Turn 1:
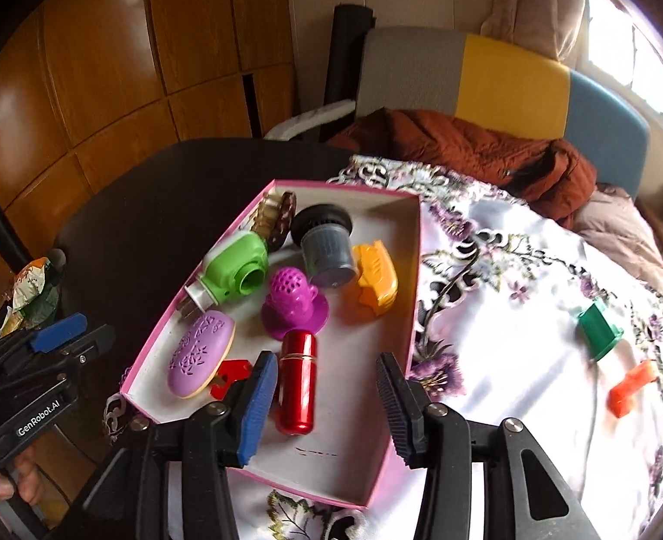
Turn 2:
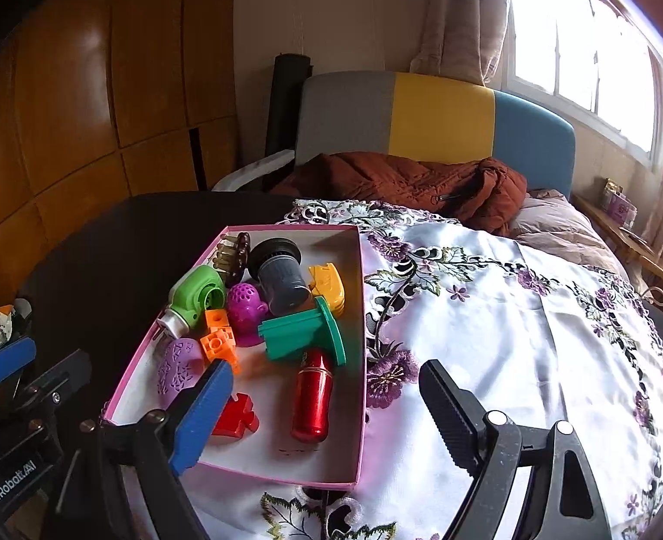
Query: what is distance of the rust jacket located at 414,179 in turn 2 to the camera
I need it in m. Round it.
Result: 0.72m
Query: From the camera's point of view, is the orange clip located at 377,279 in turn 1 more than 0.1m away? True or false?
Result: true
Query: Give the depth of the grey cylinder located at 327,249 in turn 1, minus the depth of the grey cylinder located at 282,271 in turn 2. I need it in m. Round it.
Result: -0.03m
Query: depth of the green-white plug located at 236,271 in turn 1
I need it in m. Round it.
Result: 0.20m
